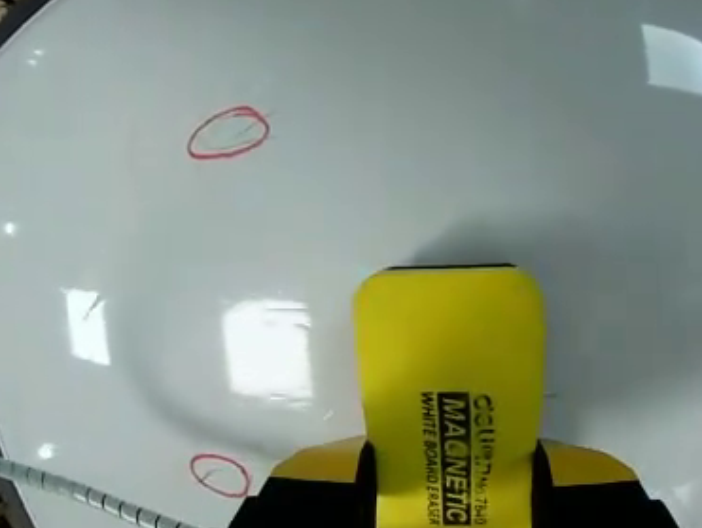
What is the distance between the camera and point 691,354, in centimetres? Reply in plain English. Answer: From where the picture was taken, point 691,354 is about 10.7 centimetres away.
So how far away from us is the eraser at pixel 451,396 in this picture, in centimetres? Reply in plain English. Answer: The eraser at pixel 451,396 lies at roughly 8.9 centimetres from the camera.
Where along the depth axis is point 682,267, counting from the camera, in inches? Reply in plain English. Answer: Point 682,267 lies at roughly 4.2 inches from the camera.
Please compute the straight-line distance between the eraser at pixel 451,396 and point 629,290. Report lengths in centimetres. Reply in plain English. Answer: The 3D distance between the eraser at pixel 451,396 and point 629,290 comes to 8.0 centimetres.
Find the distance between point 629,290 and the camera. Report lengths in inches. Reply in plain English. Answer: The distance from the camera to point 629,290 is 4.5 inches.
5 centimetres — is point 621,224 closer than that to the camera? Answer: No.
